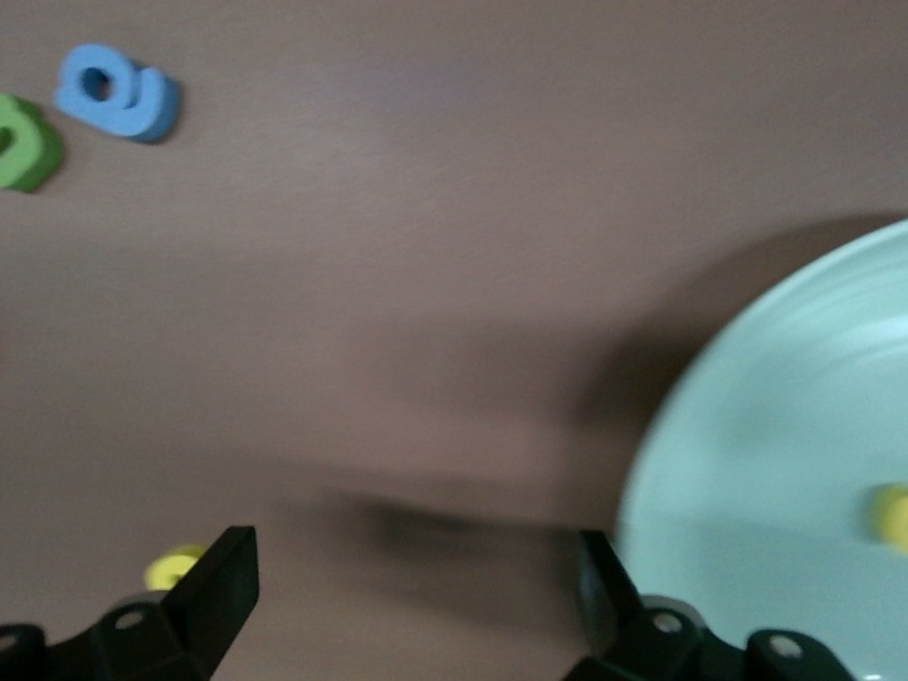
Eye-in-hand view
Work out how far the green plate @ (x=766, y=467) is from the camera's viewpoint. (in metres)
Close to 0.171 metres.
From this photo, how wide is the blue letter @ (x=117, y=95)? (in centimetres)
Looks like 2.4 centimetres.
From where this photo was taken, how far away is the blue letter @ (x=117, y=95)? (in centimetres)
17.0 centimetres or so.
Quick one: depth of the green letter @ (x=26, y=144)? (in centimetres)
Depth: 17.6 centimetres.
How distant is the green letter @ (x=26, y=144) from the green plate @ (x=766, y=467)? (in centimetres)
About 25.8 centimetres apart.
